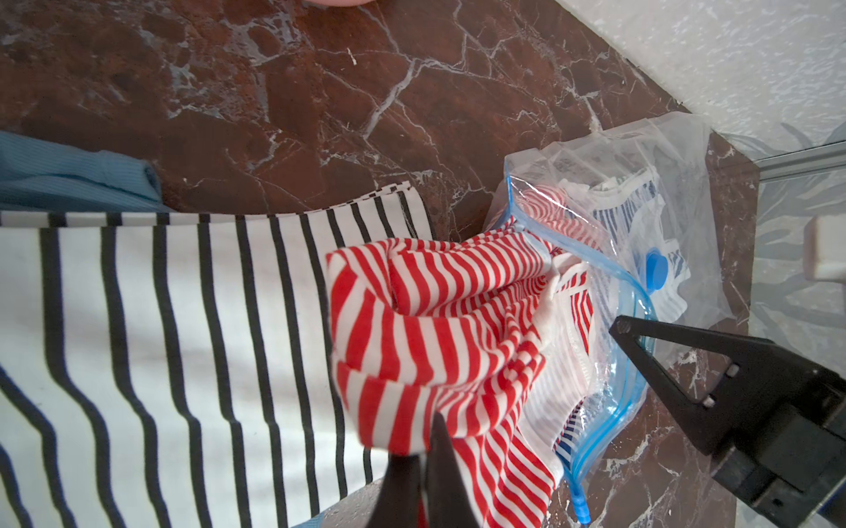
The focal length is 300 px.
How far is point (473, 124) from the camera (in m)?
0.274
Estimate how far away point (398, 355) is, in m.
0.081
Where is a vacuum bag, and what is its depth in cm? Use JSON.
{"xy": [677, 183], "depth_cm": 41.2}
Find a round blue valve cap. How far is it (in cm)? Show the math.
Position in the image: (657, 269)
Edges: (657, 249), (657, 290)
Size in the image = 290 - 249 = 41 px
True size ≈ 4.6 cm
Distance = focal length · true size / size in the image = 300 · 4.6 / 41 = 33.7 cm
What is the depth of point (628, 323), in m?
0.209
